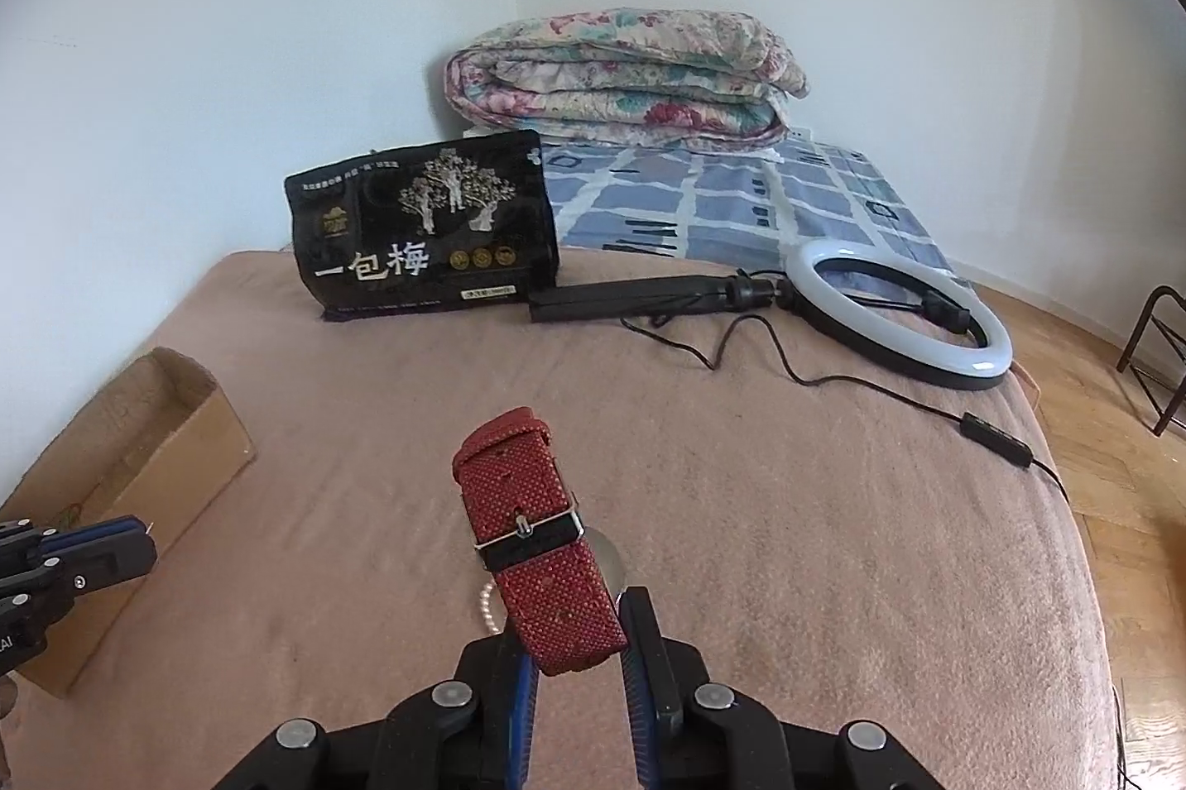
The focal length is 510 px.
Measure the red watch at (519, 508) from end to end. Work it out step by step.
Physical size ~ 5.1 cm
Opposite edges: (487, 422), (580, 669)
Size in pixels = sqrt((580 - 487)**2 + (669 - 422)**2) = 264 px
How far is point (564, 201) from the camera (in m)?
0.652
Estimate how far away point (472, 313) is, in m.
0.423
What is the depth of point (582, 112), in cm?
86.1
